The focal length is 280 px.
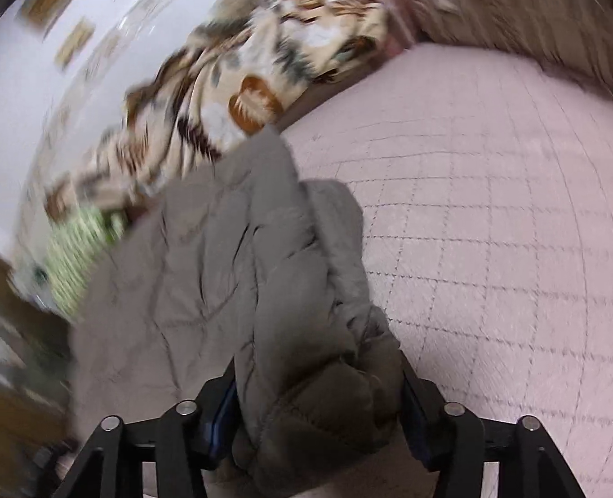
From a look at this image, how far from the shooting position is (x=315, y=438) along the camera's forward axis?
73 mm

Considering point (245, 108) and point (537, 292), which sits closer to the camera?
point (537, 292)

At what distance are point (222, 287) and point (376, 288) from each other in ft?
0.349

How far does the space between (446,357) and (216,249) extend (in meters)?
0.161

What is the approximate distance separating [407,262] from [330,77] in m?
0.436

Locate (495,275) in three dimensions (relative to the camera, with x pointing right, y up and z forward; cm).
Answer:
(11.6, -1.4, 14.2)

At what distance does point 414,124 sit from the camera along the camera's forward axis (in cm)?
28.0

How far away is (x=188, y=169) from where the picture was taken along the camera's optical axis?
1.814 ft

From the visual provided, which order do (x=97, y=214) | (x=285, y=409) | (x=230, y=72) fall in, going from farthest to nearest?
(x=97, y=214), (x=230, y=72), (x=285, y=409)

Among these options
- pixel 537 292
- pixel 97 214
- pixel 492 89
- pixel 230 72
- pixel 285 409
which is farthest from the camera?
pixel 97 214

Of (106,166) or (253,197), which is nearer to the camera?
(253,197)

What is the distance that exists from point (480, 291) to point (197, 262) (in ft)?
0.624

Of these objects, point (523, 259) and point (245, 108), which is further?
point (245, 108)

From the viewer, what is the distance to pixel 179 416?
0.063 m

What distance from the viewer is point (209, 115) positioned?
0.507 meters

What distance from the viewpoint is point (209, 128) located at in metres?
0.517

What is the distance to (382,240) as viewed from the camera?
21.5 centimetres

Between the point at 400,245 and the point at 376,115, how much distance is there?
22.8 cm

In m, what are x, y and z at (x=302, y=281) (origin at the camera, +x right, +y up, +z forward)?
(-0.002, -0.014, 0.114)

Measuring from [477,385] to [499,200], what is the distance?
0.132 metres

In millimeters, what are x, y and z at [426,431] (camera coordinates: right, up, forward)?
(34, -51, 60)

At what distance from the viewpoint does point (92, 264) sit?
1.912 ft

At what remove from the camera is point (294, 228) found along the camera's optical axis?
0.143 meters
